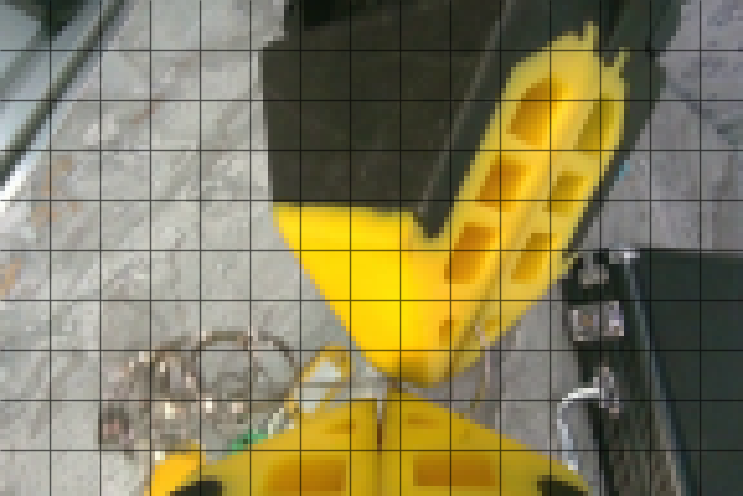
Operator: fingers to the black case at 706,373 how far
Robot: 373 millimetres
